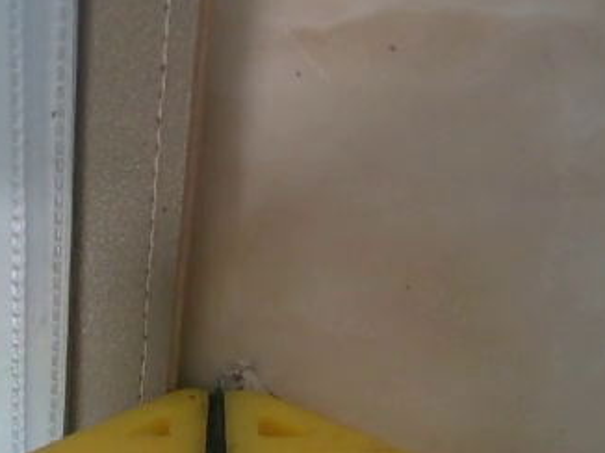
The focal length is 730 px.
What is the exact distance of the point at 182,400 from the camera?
8.6 centimetres

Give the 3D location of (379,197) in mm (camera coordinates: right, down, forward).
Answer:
(8, -3, 83)

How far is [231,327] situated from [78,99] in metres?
0.034

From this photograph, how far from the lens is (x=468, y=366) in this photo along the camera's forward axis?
3.47 inches

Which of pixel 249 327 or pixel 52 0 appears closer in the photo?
pixel 52 0

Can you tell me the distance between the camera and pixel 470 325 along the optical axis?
0.087 meters

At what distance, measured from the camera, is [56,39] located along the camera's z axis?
0.072 meters

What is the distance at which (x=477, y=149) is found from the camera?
0.080 m

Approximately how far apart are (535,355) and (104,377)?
50 millimetres

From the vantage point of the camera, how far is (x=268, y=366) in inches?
3.62

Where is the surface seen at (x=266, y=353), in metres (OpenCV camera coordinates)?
(-0.005, 0.015, 0.091)

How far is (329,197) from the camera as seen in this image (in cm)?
8.4

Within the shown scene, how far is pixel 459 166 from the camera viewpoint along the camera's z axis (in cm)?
8.1

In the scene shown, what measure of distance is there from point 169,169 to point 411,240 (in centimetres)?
2.8

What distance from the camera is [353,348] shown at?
90 mm

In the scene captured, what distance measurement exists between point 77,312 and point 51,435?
18mm

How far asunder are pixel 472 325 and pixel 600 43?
3.3cm

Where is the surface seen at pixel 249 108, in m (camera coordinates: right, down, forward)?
(-0.006, -0.013, 0.082)

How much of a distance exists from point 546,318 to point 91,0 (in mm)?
60
